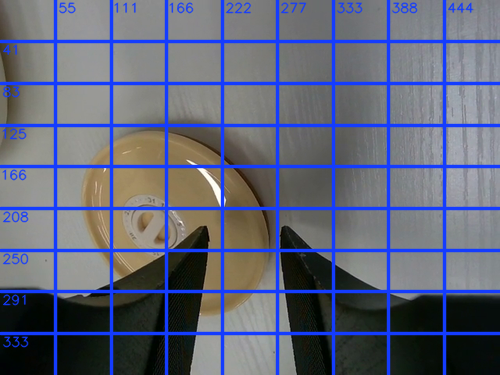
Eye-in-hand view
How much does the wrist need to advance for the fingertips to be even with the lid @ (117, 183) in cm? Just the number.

3.3

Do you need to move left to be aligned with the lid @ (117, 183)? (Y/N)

Y

